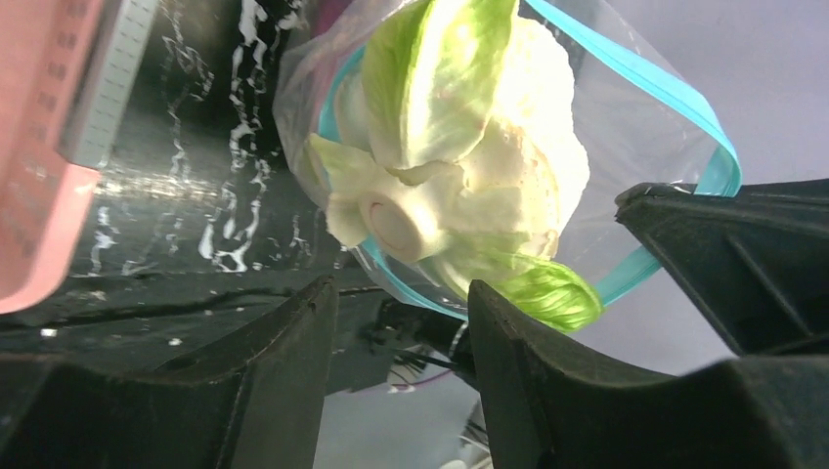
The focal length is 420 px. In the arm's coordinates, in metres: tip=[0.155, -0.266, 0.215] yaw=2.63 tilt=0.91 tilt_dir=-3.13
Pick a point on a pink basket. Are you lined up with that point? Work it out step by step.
Pink basket: at (47, 26)
Spot straight below the gripper: (169, 170)
Gap right in the picture ≈ -0.039 m
Gap up in the picture ≈ 0.082 m
Picture right, in the arm's axes = (cos(yaw), sin(yaw)) = (cos(2.63), sin(2.63)) = (-0.872, 0.490)
Picture up, in the arm's axes = (-sin(yaw), cos(yaw)) = (-0.490, -0.872)
Move = gap right × picture right + gap up × picture up = -0.039 × (-0.872, 0.490) + 0.082 × (-0.490, -0.872) = (-0.006, -0.091) m
New position = tip + move = (0.155, -0.266) + (-0.006, -0.091) = (0.149, -0.357) m
Distance to move = √((-0.006)² + (-0.091)²) = 0.091 m
Lined up (within 0.02 m)? 0.091 ≥ 0.02, so no
